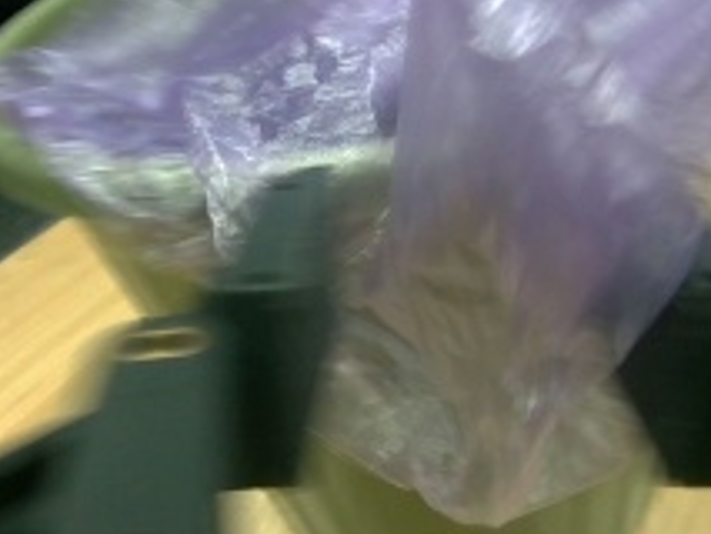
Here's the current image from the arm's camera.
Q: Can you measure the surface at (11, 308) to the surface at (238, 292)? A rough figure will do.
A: ~42 cm
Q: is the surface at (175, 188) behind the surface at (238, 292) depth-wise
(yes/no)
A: Yes
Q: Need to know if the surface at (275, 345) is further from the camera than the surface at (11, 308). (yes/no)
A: No
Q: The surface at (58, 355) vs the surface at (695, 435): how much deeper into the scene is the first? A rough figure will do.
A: The surface at (58, 355) is 32 cm farther back.
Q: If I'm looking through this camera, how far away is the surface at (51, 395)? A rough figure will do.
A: That's 39 cm.
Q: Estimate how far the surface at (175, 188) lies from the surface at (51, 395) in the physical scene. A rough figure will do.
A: It comes to 29 cm.
